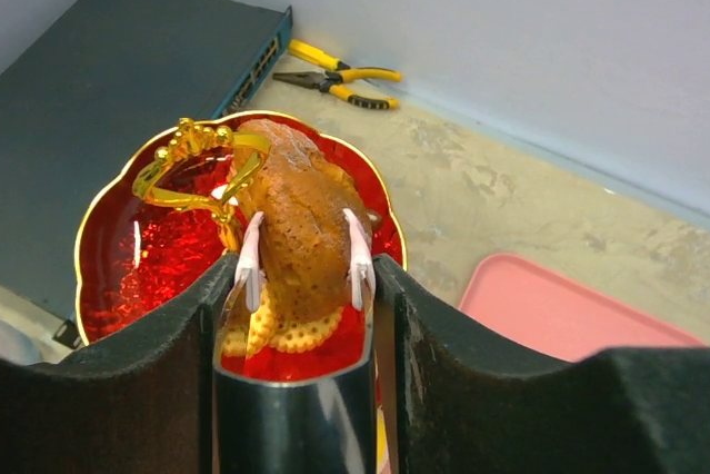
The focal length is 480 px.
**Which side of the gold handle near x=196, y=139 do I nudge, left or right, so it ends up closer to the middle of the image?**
Left.

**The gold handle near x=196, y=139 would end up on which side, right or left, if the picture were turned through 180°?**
Right.

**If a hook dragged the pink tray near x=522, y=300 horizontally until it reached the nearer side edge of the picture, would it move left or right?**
Right.

